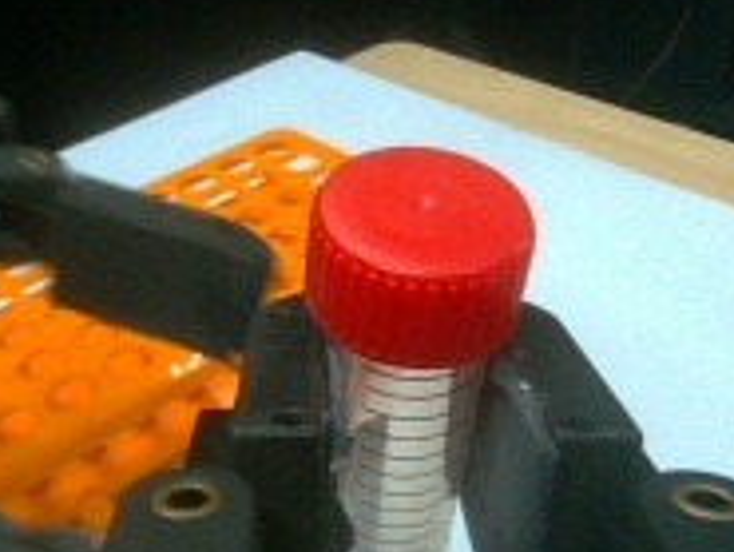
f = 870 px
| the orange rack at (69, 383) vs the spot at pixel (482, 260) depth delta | 9 in. |
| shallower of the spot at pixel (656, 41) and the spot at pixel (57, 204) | The spot at pixel (57, 204). |
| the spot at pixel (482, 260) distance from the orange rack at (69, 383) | 10 in. |
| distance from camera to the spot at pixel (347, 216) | 3 in. |
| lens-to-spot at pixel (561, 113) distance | 23 in. |
